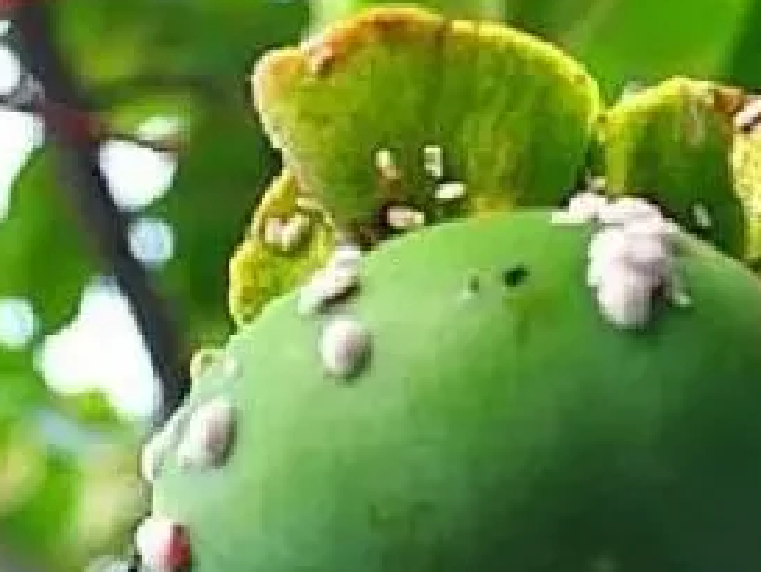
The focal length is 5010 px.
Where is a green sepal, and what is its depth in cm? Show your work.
Pixel: (425, 118)
Endpoints: (257, 110), (595, 124)
Size in pixels = √((595 − 257)² + (124 − 110)²) = 338 px
Physical size ≈ 1.9 cm
Distance from the camera = focal length × physical size / size in pixels = 5010 × 1.9 / 338 = 28.2 cm
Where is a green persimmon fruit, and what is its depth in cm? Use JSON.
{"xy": [519, 523], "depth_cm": 26.0}
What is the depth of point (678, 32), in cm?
56.8
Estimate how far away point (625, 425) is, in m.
0.262
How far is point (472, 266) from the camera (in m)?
0.270
